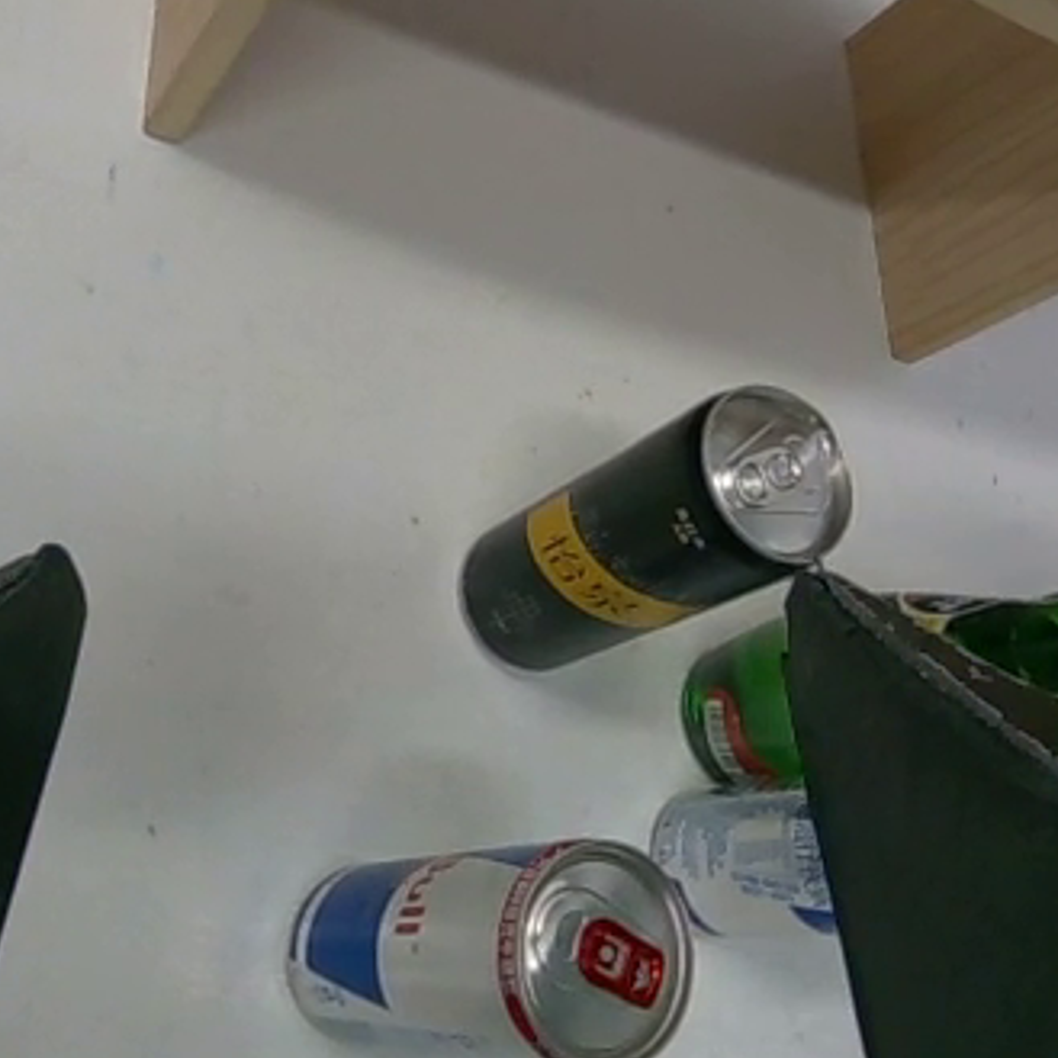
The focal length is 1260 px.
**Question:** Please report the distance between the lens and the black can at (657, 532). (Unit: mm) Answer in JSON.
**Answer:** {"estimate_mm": 360}

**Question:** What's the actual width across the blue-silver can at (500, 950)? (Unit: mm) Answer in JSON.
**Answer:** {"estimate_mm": 47}

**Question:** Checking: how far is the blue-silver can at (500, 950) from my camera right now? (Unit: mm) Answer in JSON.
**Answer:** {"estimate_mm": 289}

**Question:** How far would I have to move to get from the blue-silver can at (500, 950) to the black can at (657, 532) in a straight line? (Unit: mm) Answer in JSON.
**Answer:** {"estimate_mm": 125}

